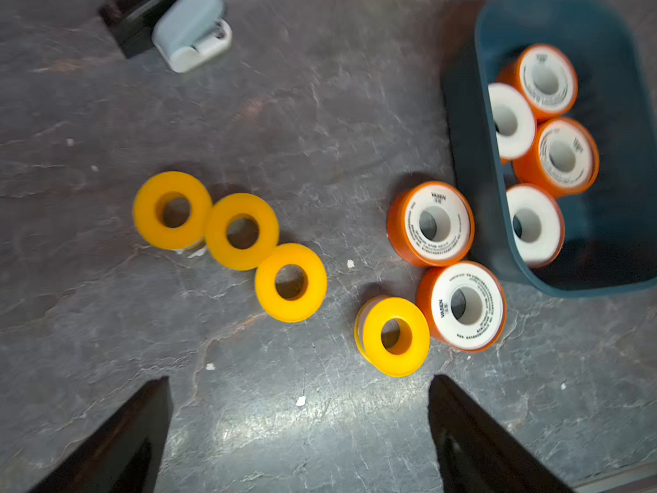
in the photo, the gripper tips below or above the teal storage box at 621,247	Below
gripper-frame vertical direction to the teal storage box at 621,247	Down
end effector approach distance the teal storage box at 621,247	7.2 inches
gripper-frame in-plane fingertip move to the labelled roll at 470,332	Right 5.8 inches; down 4.3 inches
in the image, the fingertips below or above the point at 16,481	Above
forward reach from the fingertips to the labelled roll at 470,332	5.1 inches
